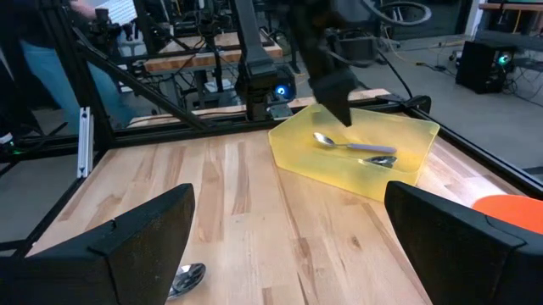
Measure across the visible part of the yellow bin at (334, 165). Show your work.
Actual size ~ 27.6 cm
Edges: (269, 133), (422, 164)
Size in pixels = sqrt((422 - 269)**2 + (164 - 133)**2) = 156 px
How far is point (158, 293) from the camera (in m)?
0.080
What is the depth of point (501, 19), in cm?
303.5
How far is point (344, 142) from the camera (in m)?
0.588
